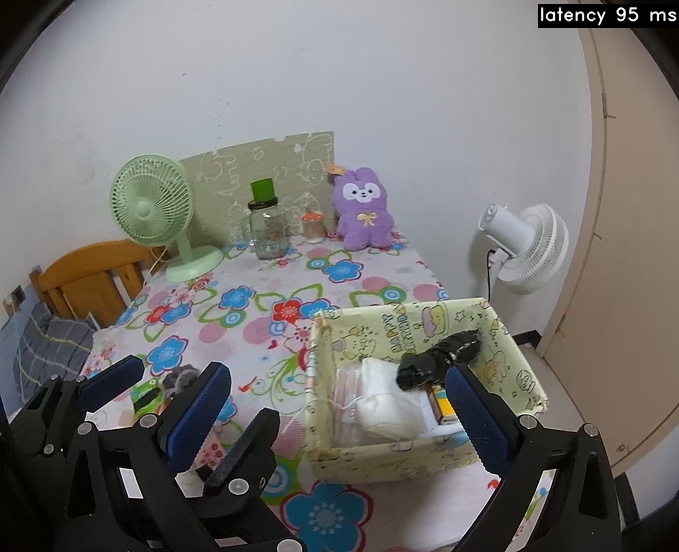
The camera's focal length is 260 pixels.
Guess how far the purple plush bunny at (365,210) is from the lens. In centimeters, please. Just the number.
59.5
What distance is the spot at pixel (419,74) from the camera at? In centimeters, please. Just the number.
50.3
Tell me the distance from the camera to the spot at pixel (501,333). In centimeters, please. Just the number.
22.4
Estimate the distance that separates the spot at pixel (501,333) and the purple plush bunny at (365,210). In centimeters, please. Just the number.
44.9
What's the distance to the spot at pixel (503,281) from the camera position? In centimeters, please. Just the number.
66.9
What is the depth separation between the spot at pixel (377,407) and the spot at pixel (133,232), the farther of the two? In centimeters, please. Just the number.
22.9
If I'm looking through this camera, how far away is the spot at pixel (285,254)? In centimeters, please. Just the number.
63.4
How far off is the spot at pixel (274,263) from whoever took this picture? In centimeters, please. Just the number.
60.0
